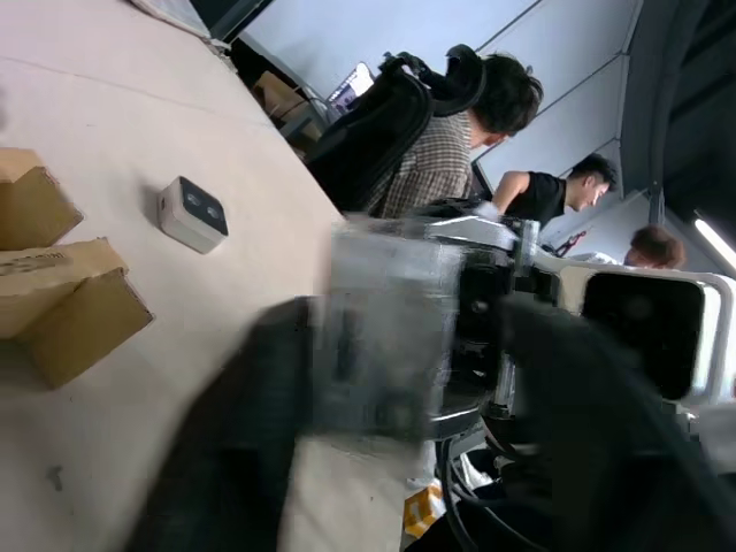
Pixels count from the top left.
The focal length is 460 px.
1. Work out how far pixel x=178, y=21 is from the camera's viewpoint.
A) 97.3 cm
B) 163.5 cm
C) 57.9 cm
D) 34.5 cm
C)
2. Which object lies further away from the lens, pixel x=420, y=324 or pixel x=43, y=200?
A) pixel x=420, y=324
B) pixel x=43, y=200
B)
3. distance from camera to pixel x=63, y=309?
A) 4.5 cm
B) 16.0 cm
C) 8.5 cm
B)
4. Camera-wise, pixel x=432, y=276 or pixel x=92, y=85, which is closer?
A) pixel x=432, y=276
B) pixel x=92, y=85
A)
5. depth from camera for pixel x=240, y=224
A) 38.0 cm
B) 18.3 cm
A)
